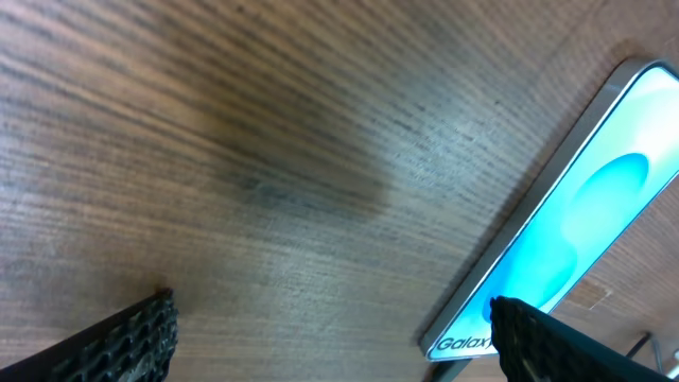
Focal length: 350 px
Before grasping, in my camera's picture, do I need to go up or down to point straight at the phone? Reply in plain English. Up in the wrist-cam view.
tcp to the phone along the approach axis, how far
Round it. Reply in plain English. Approx. 5 cm.
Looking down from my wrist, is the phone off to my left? nope
